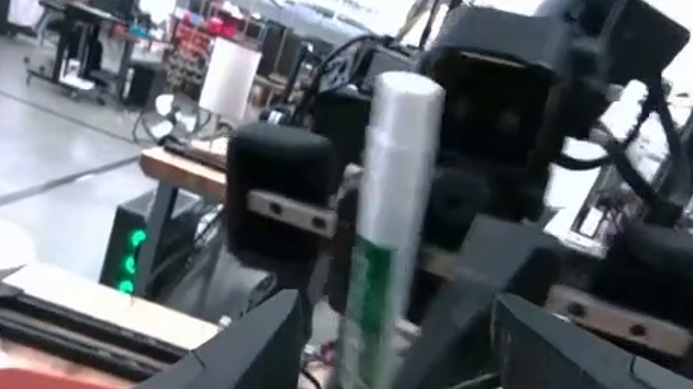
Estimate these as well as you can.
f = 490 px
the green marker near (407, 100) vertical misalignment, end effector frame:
up by 4.6 cm
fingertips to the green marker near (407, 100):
4.7 cm
